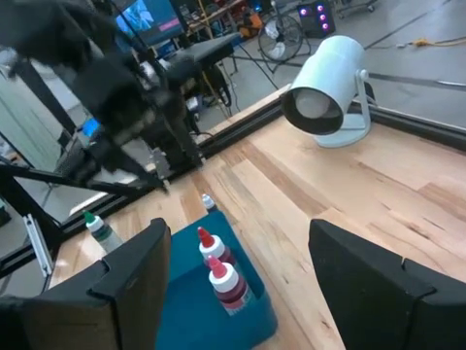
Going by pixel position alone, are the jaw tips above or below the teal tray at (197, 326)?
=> The jaw tips appear above the teal tray at (197, 326) in the photo.
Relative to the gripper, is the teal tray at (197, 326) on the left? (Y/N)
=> Y
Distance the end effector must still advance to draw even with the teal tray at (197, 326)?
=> The approach depth from the fingertips to the teal tray at (197, 326) is about 21.8 cm.
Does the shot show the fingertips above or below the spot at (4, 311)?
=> The fingertips appear above the spot at (4, 311) in the shot.
